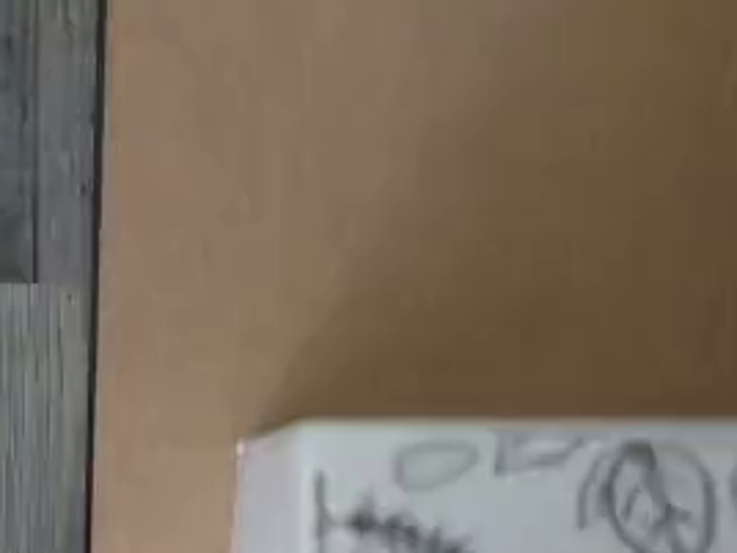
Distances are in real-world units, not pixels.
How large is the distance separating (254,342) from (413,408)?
0.099 feet

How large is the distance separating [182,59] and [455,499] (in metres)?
0.196

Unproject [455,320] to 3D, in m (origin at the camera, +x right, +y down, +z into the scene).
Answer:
(0.015, 0.008, 0.293)

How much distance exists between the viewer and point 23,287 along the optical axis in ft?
1.178

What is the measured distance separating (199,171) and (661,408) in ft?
0.298

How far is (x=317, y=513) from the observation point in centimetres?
10.9

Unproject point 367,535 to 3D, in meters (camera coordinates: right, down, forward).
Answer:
(0.000, 0.017, 0.108)

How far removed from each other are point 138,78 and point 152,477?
70 mm

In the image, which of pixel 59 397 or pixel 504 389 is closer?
pixel 504 389

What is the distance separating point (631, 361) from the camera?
0.970 ft

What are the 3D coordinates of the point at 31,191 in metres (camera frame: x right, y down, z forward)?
(-0.074, -0.019, 0.362)

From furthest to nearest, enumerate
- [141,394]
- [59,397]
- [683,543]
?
[59,397]
[141,394]
[683,543]

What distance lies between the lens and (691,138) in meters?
0.301

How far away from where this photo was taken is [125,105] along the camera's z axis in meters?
0.292

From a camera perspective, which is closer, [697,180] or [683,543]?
[683,543]

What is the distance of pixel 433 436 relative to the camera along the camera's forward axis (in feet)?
0.358

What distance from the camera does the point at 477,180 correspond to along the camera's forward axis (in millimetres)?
296

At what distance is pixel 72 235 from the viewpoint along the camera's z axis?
36.2 cm

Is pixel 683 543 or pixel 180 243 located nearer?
pixel 683 543

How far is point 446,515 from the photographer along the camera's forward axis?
10.8 centimetres

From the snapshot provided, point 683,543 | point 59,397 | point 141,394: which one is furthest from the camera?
point 59,397

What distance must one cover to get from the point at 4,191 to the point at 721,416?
161 millimetres

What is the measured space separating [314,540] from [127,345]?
7.17 inches
